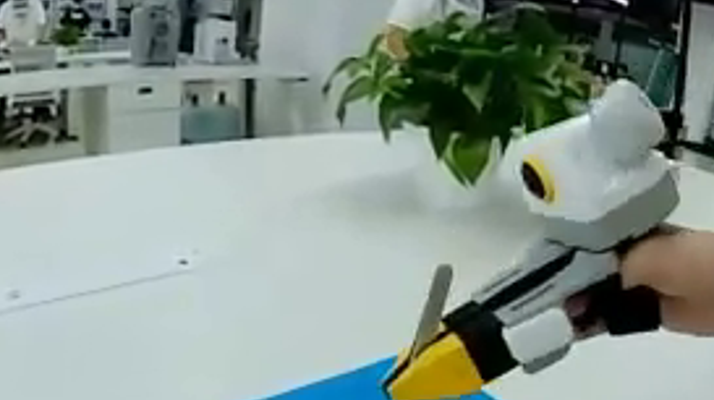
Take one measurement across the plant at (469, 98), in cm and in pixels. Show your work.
Actual span ≈ 21.3 cm
Opposite edges: (422, 29), (503, 148)
Span in the image = √((503 - 422)² + (148 - 29)²) = 144 px
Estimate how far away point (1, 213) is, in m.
0.67
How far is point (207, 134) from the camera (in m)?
3.62
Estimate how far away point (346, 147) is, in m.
1.22
